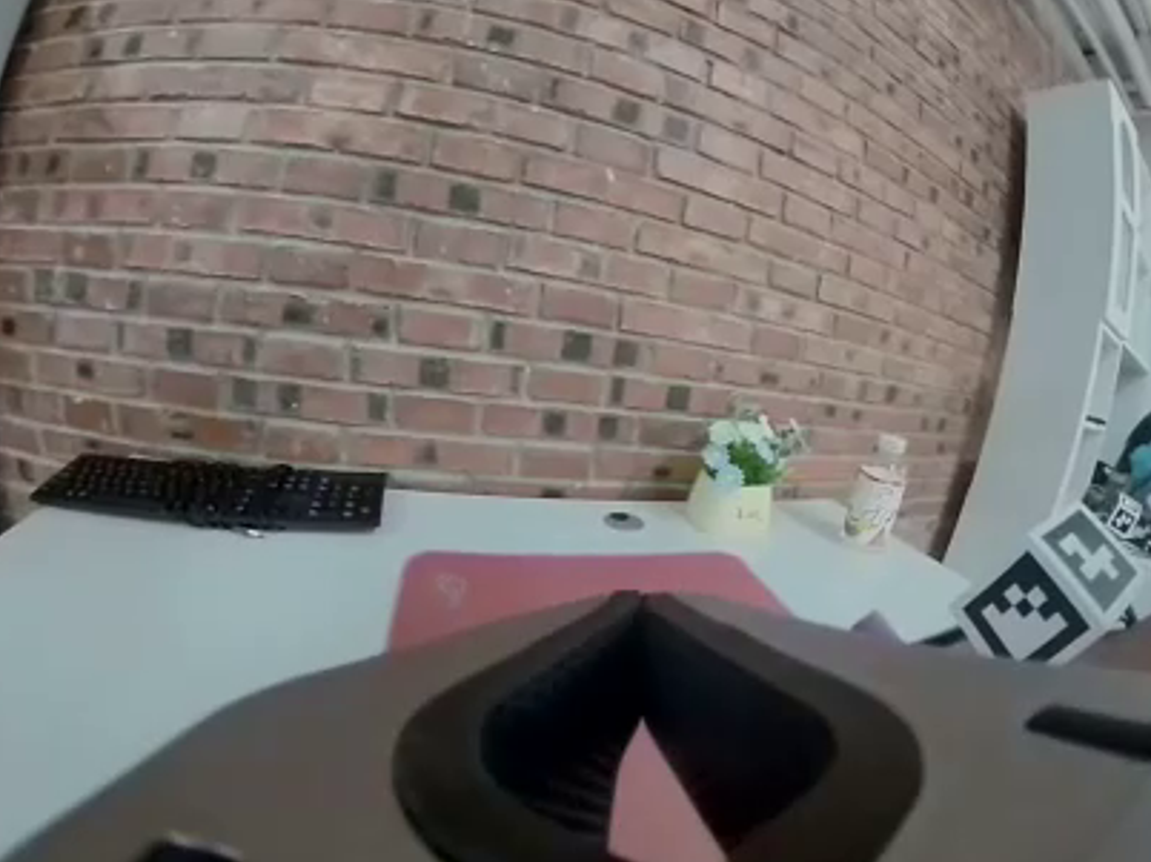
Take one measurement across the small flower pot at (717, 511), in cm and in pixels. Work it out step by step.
True span ≈ 12.4 cm
Edges: (688, 498), (769, 518)
Span in the image = √((769 - 688)² + (518 - 498)²) = 83 px
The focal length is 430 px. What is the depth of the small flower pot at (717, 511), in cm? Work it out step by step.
Depth = focal length · true span / span in the image = 430 · 12.4 / 83 = 64.2 cm
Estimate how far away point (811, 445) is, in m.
0.828
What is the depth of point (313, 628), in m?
0.276
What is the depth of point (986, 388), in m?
1.071
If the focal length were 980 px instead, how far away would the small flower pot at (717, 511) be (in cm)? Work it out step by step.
Depth = focal length · true span / span in the image = 980 · 12.4 / 83 = 146.4 cm
